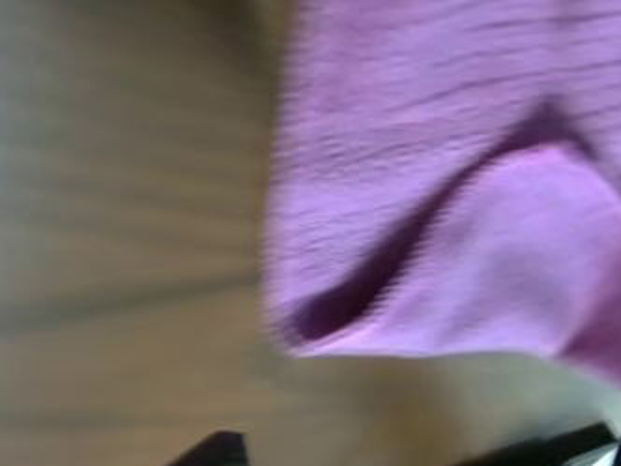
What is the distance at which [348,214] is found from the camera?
15.3cm

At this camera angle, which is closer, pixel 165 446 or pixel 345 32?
pixel 345 32

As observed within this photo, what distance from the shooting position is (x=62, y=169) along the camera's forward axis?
0.401 feet

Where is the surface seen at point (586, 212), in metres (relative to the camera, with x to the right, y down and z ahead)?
(0.086, -0.007, 0.178)

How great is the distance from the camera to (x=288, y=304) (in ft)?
0.546

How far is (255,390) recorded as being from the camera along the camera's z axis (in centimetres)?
21.3

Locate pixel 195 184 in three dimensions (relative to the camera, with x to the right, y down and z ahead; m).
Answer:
(-0.024, -0.010, 0.137)

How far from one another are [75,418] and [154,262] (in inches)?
2.46

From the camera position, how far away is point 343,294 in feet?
0.553

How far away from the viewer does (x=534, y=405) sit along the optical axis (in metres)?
0.385

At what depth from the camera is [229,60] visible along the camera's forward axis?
11.8 centimetres

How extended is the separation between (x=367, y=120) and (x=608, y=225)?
0.318 feet

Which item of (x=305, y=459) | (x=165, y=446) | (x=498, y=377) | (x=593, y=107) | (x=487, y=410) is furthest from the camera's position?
(x=487, y=410)

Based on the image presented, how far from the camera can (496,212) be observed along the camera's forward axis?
0.560ft

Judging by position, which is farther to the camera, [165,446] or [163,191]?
[165,446]

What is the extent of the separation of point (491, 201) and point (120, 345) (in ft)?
0.348

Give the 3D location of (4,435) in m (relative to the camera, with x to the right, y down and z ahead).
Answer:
(-0.079, 0.053, 0.175)

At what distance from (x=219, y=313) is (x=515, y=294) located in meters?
0.091

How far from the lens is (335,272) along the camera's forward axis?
0.164 metres

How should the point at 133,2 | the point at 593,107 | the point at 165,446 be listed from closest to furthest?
the point at 133,2
the point at 593,107
the point at 165,446

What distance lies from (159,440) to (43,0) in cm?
15.2

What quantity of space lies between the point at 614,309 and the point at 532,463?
11.94 inches

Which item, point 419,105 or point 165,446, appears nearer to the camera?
point 419,105
